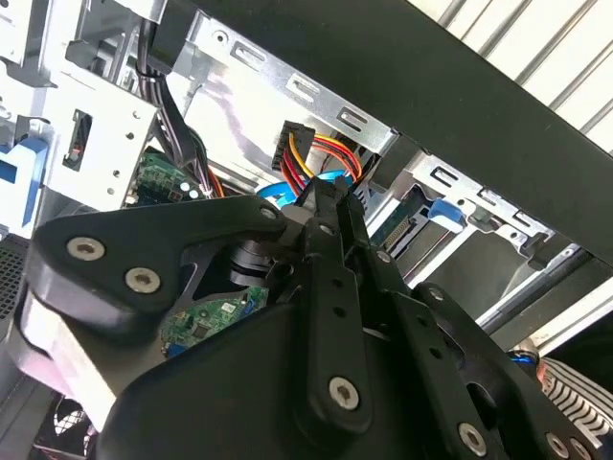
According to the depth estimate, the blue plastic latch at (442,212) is eighteen centimetres from the camera.
